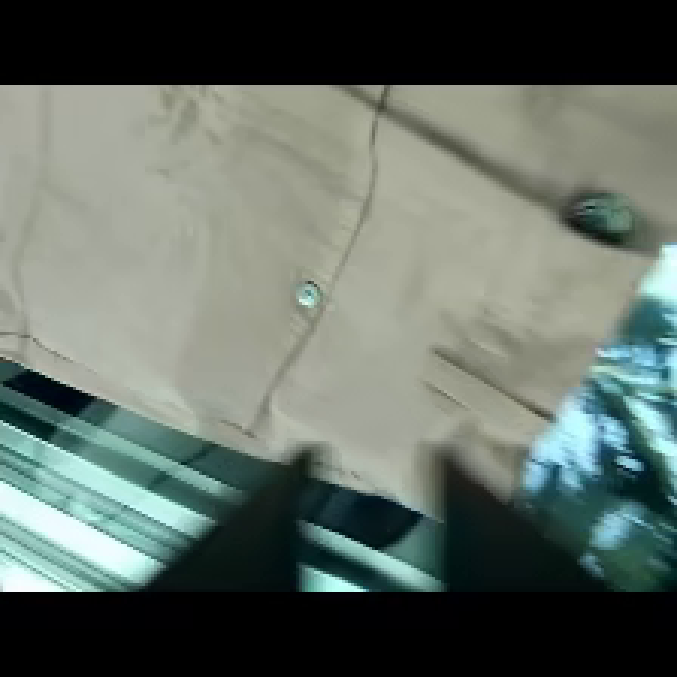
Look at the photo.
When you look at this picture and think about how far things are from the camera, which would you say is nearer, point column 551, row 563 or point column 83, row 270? That would be point column 551, row 563.
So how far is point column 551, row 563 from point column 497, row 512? Best guess: 2.0 cm.
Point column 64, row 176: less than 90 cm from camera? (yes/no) Yes
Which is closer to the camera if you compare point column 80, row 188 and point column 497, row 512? The nearer one is point column 497, row 512.
